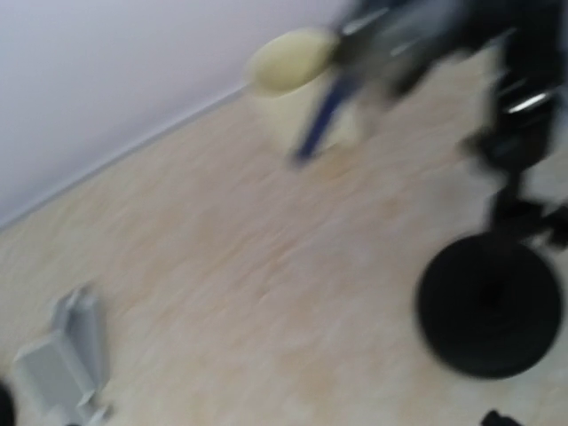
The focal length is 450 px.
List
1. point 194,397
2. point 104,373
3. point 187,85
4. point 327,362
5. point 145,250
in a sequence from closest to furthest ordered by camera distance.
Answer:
point 327,362
point 194,397
point 104,373
point 145,250
point 187,85

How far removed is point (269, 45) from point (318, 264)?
22.4 cm

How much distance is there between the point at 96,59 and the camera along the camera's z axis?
0.499 m

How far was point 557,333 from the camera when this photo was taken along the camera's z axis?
290 mm

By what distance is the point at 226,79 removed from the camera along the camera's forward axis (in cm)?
56.9

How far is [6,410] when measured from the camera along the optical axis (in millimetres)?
434

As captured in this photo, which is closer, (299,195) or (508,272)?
(508,272)

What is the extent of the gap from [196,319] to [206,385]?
6.5 centimetres

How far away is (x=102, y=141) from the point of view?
1.948 ft

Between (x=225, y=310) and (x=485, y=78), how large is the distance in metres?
0.350

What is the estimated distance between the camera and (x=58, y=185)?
2.060 ft

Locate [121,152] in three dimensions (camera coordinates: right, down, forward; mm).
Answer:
(-220, -85, 606)

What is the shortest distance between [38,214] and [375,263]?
0.480 metres

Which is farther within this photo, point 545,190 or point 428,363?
point 545,190

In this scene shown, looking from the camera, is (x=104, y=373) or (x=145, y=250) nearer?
(x=104, y=373)

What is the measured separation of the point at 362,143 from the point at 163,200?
23.4cm

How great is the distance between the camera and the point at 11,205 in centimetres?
63.6

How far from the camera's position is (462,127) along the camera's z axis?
41.6 cm

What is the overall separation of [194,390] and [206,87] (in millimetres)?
373

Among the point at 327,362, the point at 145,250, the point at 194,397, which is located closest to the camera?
the point at 327,362

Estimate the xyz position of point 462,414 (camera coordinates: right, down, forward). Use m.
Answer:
(0.131, 0.144, 0.296)

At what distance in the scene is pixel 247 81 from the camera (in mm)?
576

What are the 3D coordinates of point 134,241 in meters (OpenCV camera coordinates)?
(-0.165, 0.032, 0.499)
